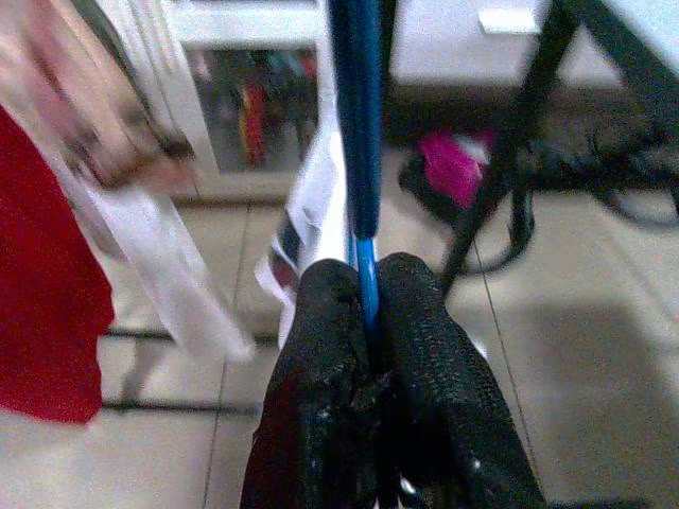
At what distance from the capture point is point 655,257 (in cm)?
101.8

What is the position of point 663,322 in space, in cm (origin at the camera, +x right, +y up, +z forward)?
(68.7, -15.6, 91.1)

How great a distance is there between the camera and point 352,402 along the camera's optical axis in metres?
0.059

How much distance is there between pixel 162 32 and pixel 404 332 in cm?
84.3

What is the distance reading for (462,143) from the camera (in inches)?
37.49

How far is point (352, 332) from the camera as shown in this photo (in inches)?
2.70

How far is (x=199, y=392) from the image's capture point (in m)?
0.792

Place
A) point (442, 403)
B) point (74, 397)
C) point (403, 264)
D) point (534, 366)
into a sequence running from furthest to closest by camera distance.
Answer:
point (534, 366), point (74, 397), point (403, 264), point (442, 403)

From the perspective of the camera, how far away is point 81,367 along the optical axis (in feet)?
2.079

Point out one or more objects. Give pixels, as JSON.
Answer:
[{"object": "blue hanger", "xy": [358, 127]}]

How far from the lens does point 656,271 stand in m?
0.993

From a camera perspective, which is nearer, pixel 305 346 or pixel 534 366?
pixel 305 346

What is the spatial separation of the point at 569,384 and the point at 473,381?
923 millimetres

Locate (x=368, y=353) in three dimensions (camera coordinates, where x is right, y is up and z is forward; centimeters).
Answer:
(0.5, -1.7, 7.2)

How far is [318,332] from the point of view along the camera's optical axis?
0.221 feet

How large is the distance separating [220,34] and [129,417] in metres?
0.697

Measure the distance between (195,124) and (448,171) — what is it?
555mm

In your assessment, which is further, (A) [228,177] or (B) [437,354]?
(A) [228,177]
